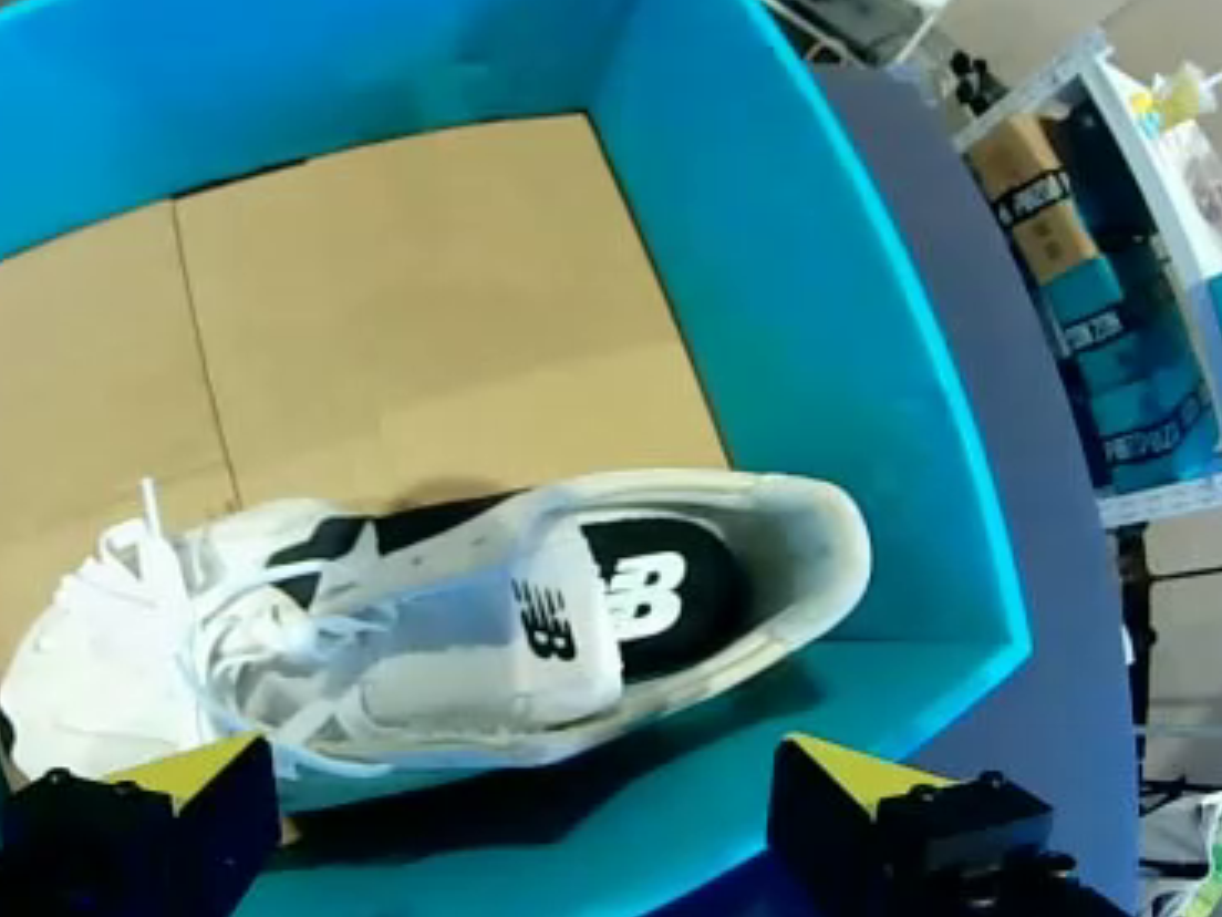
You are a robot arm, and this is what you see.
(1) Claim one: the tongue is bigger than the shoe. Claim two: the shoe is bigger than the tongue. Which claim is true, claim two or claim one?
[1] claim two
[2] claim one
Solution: [1]
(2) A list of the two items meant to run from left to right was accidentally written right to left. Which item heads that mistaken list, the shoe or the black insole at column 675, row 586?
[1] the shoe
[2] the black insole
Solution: [2]
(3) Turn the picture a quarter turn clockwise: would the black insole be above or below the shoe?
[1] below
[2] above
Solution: [1]
